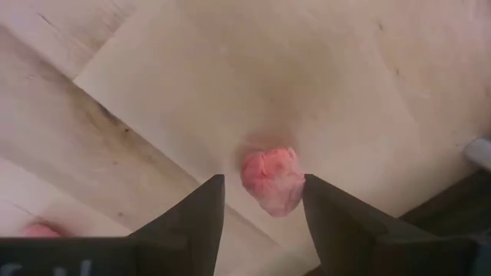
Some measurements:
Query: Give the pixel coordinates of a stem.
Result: I can't find the stem in this picture.
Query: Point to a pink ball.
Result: (273,183)
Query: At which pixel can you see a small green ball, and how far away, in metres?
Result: I don't see any small green ball in this image.
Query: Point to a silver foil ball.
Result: I can't answer that: there isn't a silver foil ball in the photo.
